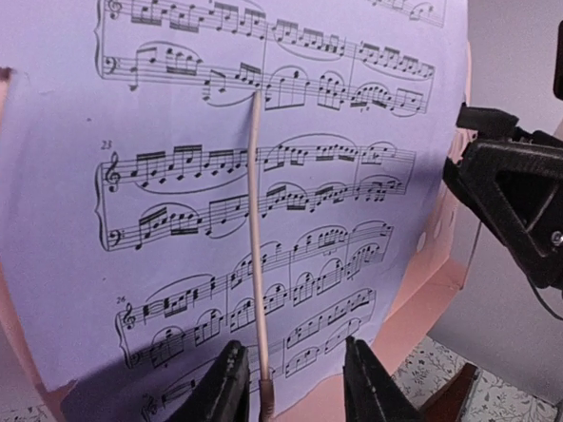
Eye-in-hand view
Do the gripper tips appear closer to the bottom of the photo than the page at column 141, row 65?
yes

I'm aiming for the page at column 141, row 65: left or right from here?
left

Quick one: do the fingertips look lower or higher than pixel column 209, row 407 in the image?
higher

